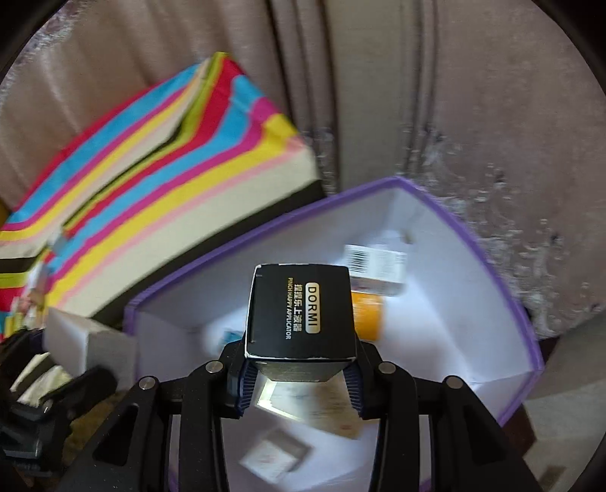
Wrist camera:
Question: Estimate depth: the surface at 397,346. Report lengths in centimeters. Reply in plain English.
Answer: 23.7 centimetres.

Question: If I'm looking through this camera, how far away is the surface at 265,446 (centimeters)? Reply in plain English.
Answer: The depth is 16.5 centimetres.

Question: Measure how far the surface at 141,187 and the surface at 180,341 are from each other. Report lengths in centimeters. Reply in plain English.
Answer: Best guess: 27.6 centimetres.

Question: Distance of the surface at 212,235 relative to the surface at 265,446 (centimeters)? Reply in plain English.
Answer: Straight line: 21.4 centimetres.

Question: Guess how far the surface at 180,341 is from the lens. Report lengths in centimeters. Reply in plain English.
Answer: Approximately 23.3 centimetres.

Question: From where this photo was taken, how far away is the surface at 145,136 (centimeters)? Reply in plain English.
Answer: Estimated at 43.3 centimetres.

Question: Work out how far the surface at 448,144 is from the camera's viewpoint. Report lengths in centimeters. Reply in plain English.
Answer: Its depth is about 57.8 centimetres.

